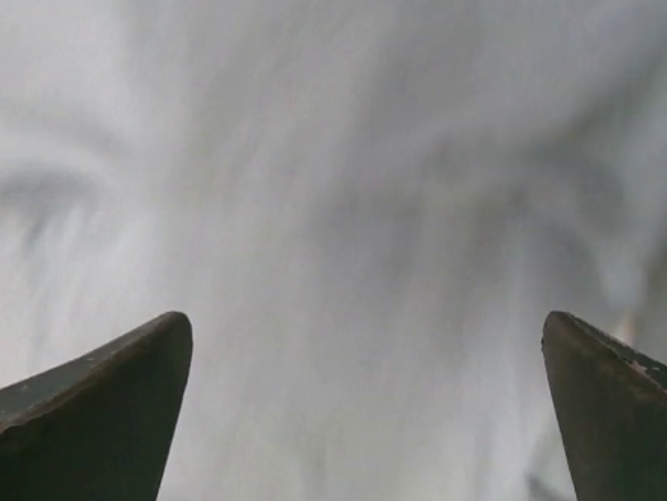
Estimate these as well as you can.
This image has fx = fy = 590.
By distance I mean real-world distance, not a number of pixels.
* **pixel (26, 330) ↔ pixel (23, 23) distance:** 12.3 centimeters
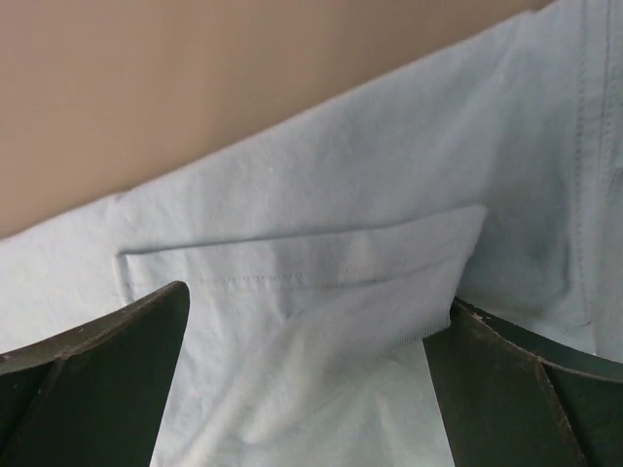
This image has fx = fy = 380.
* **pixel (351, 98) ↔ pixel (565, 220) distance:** 9.3 centimeters
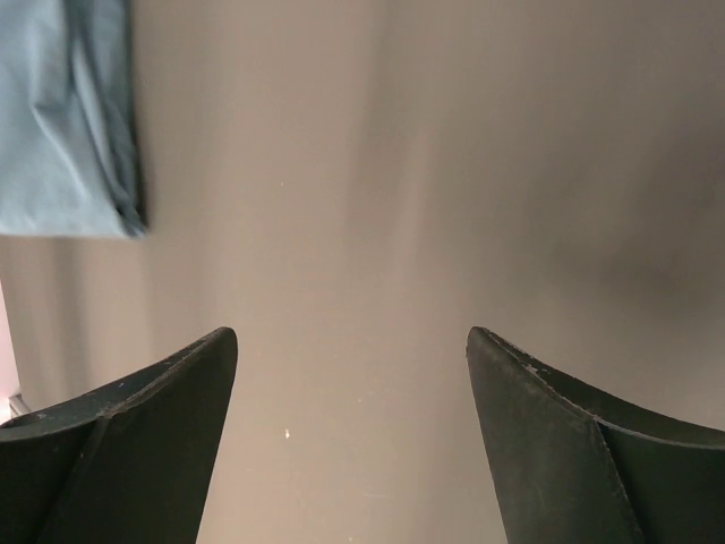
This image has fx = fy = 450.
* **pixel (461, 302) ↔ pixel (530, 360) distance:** 8.9 centimeters
